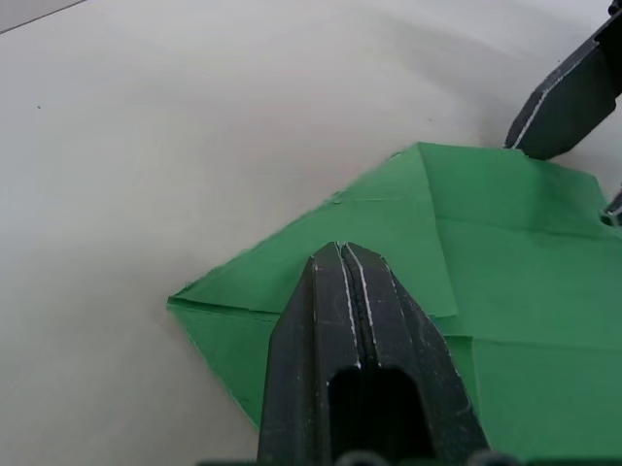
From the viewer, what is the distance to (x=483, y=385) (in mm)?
92

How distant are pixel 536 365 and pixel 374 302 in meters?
0.061

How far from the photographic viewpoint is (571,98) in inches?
5.26

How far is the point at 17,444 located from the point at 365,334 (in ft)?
0.248

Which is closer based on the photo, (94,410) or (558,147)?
(94,410)

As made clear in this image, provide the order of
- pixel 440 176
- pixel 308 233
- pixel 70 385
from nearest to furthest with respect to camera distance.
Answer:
pixel 70 385 < pixel 308 233 < pixel 440 176

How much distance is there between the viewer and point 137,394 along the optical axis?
0.084 metres

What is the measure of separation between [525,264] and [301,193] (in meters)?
0.074

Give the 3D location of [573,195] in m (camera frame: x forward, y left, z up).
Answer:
(0.142, -0.099, 0.014)

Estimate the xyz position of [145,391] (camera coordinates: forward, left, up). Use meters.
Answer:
(0.084, 0.037, -0.036)

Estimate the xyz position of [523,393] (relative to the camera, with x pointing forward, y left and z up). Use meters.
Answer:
(0.093, -0.052, -0.040)

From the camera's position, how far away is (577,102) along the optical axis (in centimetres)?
13.4

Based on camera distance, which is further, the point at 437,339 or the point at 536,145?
the point at 536,145

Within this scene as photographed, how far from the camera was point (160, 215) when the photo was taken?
0.114 meters

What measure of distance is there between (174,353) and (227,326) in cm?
1.4

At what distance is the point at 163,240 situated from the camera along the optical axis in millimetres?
108

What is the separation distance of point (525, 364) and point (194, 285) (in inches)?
3.43

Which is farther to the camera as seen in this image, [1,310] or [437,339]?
[1,310]

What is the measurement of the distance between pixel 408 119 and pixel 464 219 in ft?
0.204

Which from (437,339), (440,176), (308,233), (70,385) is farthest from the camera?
(440,176)

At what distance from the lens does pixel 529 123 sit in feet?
0.435

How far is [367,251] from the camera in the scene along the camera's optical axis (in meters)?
0.081

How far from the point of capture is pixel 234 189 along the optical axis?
0.408 ft
